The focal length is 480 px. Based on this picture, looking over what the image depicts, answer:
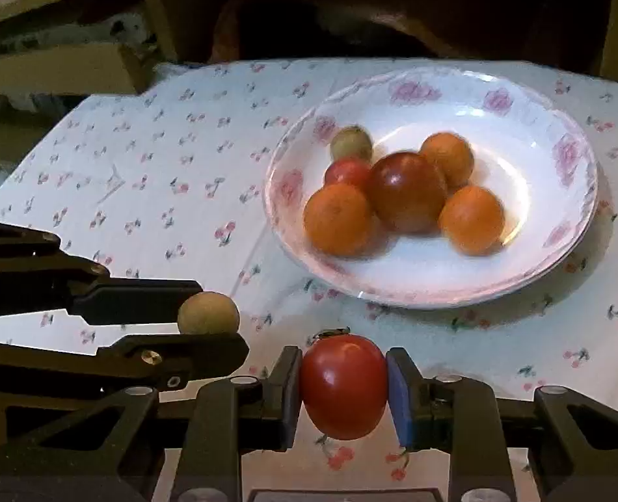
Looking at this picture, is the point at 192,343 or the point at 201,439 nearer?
the point at 201,439

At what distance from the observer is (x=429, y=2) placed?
379 mm

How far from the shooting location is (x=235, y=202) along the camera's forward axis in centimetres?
31.3

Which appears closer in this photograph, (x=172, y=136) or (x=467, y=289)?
(x=467, y=289)

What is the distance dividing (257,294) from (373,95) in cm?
15.1

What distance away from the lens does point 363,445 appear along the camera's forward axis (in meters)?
0.198

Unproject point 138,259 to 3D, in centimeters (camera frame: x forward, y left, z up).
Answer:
(30.1, 11.1, -0.6)

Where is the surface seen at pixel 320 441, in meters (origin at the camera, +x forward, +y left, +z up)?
(0.204, -0.004, -0.085)

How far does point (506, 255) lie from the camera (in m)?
0.229

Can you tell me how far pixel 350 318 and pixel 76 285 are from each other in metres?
0.133

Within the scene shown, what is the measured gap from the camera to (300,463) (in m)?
0.199

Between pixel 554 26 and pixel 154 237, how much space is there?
410mm

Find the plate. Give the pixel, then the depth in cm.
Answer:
(570, 199), 22.1 cm

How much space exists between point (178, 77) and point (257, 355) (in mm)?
317

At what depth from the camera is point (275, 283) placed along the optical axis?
0.869 feet

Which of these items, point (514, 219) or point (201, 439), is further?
point (514, 219)

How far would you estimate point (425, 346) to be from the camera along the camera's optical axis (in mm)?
220

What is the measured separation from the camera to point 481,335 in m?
0.215
